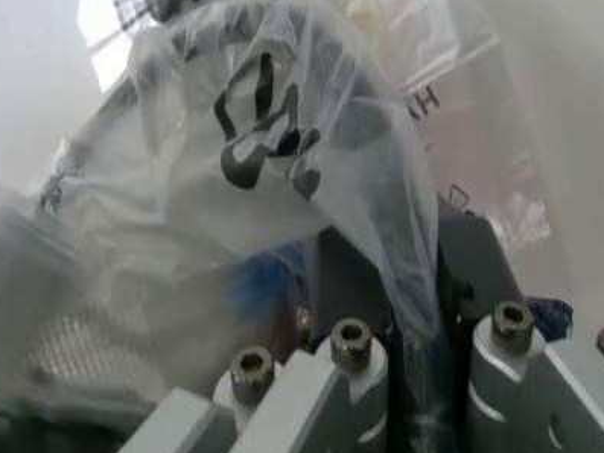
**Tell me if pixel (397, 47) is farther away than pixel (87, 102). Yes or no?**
no

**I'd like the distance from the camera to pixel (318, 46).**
The estimated depth of pixel (318, 46) from the camera is 10.7 cm.

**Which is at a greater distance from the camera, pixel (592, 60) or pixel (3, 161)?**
Comparing pixel (3, 161) and pixel (592, 60), the more distant object is pixel (3, 161).

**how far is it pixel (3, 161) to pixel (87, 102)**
The direct distance between pixel (3, 161) and pixel (87, 102) works out to 12.2 cm.

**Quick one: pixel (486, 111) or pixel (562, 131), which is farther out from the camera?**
Of pixel (562, 131) and pixel (486, 111), the one sitting further away is pixel (562, 131).

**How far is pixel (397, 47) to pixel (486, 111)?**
The real-world distance between pixel (397, 47) and pixel (486, 111) is approximately 7.3 cm.

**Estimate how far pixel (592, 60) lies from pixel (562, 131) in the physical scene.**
As the crow flies, pixel (562, 131) to pixel (592, 60) is 4.9 cm.

